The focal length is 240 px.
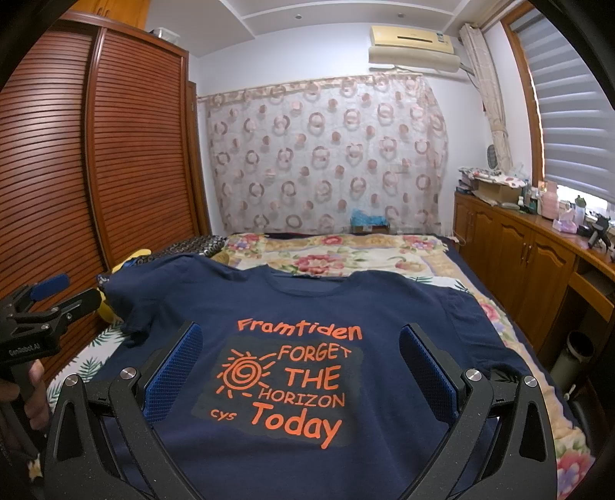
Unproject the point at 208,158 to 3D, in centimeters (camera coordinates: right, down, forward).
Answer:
(-94.5, -98.2, 214.6)

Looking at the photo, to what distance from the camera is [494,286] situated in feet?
4.115

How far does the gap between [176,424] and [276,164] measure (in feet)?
7.086

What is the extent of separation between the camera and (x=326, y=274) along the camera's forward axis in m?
1.091

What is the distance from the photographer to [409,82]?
1554 millimetres

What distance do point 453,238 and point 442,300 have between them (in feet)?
6.467

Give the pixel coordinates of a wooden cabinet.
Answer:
(531, 254)

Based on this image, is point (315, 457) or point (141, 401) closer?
point (141, 401)

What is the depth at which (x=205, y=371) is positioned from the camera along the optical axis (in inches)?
10.58

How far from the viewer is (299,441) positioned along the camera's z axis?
172 mm

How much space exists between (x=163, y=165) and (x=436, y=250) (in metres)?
1.602

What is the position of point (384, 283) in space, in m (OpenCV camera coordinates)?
(0.151, 0.052, 0.411)

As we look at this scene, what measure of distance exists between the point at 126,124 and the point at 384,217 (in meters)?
2.045

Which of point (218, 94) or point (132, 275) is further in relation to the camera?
point (218, 94)

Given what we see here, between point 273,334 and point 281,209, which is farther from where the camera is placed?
point 281,209

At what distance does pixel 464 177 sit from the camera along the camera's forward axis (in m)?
1.636

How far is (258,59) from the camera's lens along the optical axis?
171.5 centimetres

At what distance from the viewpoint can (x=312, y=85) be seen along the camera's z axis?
5.738ft
